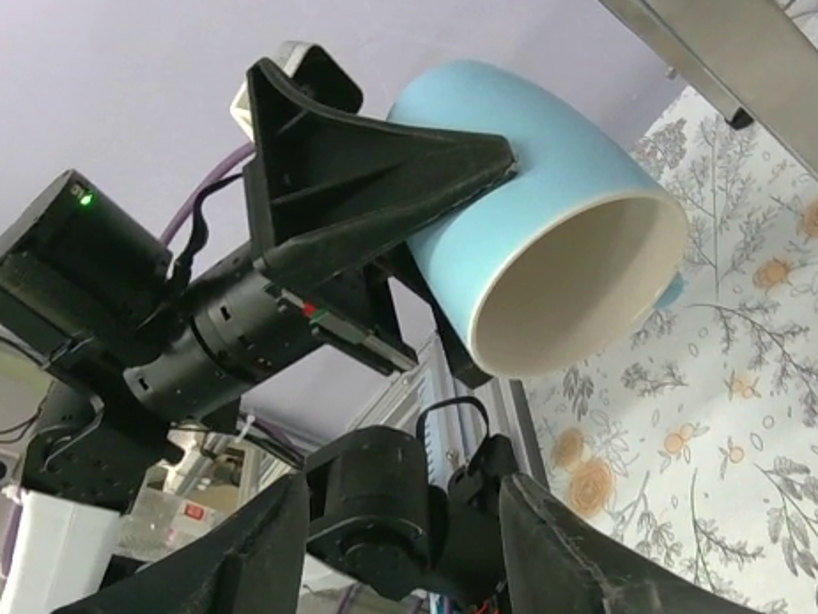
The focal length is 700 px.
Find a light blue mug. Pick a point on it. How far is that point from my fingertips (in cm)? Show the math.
Where the fingertips would meet: at (405, 487), depth ~ 14.9 cm
Light blue mug: at (553, 264), depth ~ 25.2 cm
Ahead = object depth - fingertip depth = 25.2 - 14.9 = 10.3 cm
Right of the fingertips ~ 5.3 cm
Down from the fingertips ~ -6.8 cm
Total distance = sqrt(ahead**2 + right**2 + down**2) = sqrt(10.3**2 + 5.3**2 + (-6.8)**2) = 13.4 cm
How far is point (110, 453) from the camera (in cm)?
33.1
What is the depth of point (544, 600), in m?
0.104
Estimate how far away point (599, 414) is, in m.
0.454
